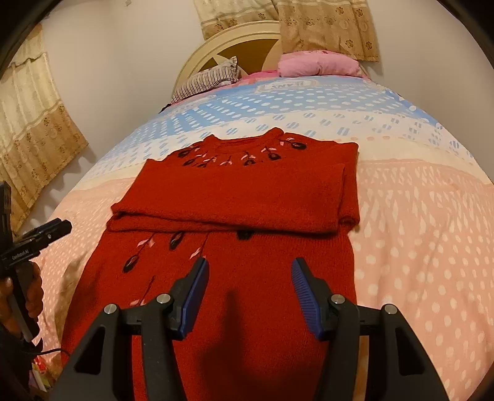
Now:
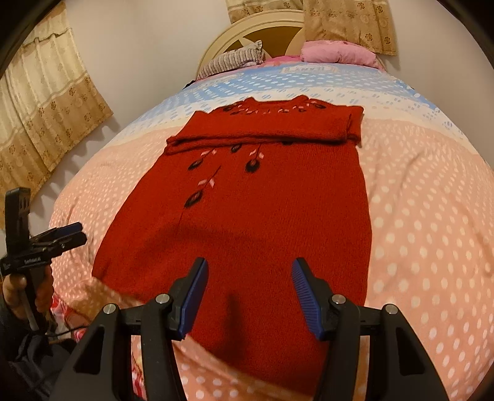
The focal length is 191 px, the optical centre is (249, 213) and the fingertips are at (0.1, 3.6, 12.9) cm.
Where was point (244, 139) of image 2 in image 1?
[188, 224]
